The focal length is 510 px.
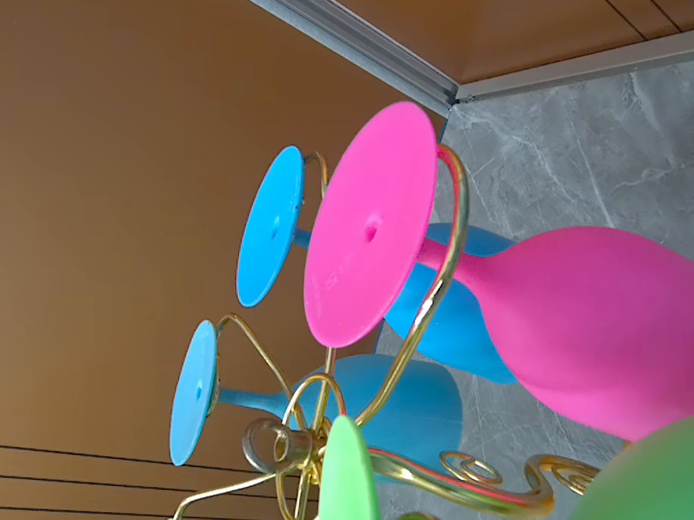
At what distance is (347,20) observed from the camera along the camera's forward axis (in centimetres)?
72.9

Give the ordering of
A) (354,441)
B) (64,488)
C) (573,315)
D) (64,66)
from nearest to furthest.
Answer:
(354,441) → (573,315) → (64,66) → (64,488)

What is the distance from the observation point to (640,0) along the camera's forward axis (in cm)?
47.9

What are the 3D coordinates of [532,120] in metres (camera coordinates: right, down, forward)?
(0.229, -0.159, 0.615)

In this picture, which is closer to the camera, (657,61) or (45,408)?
(657,61)

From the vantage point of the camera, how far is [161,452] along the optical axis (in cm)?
73.0

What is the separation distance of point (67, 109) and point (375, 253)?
604 mm

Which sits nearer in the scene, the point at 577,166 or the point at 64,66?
the point at 577,166

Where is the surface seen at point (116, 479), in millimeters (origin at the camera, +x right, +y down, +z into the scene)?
(-309, 280, 709)

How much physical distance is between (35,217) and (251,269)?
493 millimetres

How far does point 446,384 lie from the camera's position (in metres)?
0.342

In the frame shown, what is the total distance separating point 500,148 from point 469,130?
8.1 cm

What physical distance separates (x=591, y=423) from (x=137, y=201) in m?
0.615

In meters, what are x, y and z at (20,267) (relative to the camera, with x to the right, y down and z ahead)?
(-0.382, 0.009, 0.633)

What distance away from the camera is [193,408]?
293mm

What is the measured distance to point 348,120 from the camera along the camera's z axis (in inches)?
30.79

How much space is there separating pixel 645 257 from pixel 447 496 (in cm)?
12.1

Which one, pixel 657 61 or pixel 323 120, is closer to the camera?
pixel 657 61

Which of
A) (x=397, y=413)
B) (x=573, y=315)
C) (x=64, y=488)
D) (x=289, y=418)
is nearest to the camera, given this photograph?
(x=573, y=315)

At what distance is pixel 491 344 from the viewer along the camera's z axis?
0.270 meters

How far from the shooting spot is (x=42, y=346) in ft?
2.141

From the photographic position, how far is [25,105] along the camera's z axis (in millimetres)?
615

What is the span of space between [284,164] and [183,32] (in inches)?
19.83
